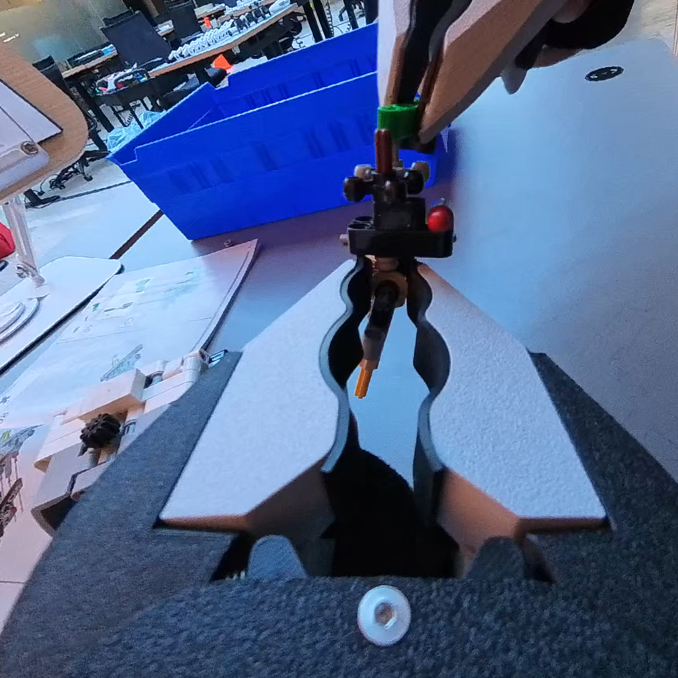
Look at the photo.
### Depth estimate for the grey table seen at <658, 300>, please. (Unit: centimeters) Answer in JSON.
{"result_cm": 19.9}

### 30 cm — is point <51, 300> closer than that to the camera? Answer in JSON.
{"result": false}

### Give the depth of point <618, 301> relative to the camera. (Unit: centimeters) Answer in JSON.
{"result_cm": 20.8}

### How far does the camera sit from the small black Technic sub-assembly seen at <398, 222>? (Unit: centimeters) Answer in JSON.
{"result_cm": 11.8}

### Find out if the green beam seen at <398, 120> is farther than 20 cm from the camera
Answer in JSON.
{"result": false}

### Is the blue bin seen at <266, 155> less than 28 cm from the camera? Answer in JSON.
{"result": false}

